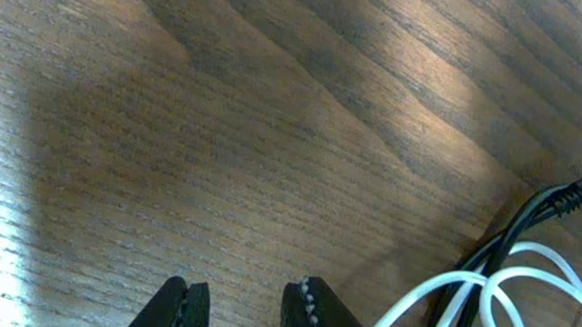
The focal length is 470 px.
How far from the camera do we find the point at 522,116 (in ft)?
0.558

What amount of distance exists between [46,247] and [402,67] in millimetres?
116

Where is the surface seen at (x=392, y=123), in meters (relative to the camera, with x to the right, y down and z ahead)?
(0.032, -0.013, 0.149)

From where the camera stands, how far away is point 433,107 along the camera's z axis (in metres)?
0.155

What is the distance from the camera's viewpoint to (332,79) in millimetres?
140

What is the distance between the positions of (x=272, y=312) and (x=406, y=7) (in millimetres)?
102

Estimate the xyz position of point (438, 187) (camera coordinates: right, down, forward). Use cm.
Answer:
(4.8, 0.8, 15.9)

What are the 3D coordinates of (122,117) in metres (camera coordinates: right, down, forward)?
(-0.044, -0.012, 0.117)

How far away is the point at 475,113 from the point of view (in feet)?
0.531

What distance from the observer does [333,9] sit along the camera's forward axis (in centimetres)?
13.7

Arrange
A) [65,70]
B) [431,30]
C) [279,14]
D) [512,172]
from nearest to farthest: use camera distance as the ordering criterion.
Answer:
[65,70], [279,14], [431,30], [512,172]

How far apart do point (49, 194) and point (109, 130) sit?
2.2 cm

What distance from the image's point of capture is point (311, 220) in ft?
0.467

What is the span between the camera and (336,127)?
14.2 cm

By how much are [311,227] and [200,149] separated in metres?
0.042

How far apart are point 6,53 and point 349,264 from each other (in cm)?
11.4

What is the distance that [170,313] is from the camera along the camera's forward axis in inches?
2.93

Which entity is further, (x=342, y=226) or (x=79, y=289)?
(x=342, y=226)

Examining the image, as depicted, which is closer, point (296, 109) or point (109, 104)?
point (109, 104)

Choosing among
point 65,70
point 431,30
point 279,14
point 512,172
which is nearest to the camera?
point 65,70

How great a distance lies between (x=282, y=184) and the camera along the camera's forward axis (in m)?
0.137
